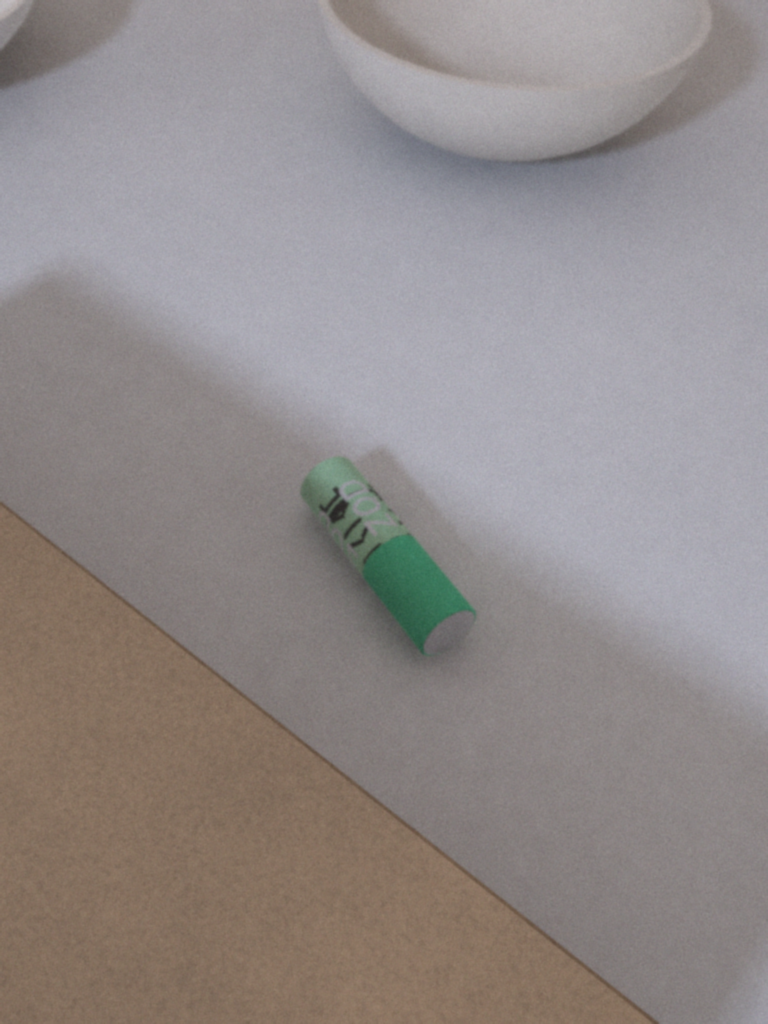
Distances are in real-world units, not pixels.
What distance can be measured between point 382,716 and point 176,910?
91mm

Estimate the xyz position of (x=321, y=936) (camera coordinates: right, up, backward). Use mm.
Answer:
(-7, -50, -122)

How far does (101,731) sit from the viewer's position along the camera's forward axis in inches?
5.45

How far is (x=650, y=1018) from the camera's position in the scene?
118 millimetres

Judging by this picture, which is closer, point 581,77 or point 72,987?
point 72,987

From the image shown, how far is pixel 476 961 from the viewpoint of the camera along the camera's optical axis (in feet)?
0.398

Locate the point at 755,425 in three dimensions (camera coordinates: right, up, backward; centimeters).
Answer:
(9.7, 2.2, -27.0)

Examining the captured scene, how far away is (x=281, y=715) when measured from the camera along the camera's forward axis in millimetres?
210

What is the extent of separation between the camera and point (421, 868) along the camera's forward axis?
12.8 cm

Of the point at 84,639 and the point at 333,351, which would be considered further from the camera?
the point at 333,351

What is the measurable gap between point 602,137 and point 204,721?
251mm

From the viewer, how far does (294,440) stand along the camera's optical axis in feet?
0.853

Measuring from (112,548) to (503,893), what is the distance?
0.113m

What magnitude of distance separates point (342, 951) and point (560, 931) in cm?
7.6

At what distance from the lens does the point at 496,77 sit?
37.6 cm

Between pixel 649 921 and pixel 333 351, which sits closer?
pixel 649 921

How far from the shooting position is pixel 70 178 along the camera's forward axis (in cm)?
33.1
